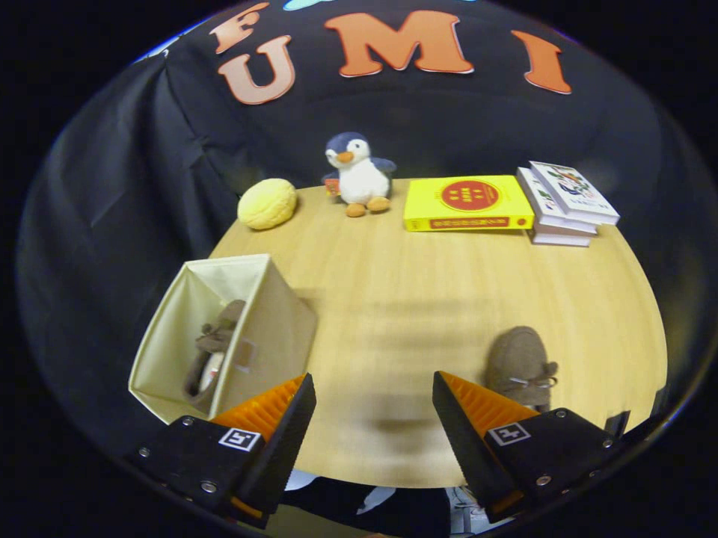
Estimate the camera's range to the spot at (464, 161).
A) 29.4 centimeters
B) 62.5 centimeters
B
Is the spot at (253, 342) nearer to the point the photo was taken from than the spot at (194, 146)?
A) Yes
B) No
A
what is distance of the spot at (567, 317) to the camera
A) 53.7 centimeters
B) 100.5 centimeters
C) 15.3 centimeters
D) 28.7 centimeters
D
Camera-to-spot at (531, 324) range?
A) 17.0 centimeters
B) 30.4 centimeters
B
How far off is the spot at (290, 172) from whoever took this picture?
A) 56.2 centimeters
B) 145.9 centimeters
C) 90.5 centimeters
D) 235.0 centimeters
C
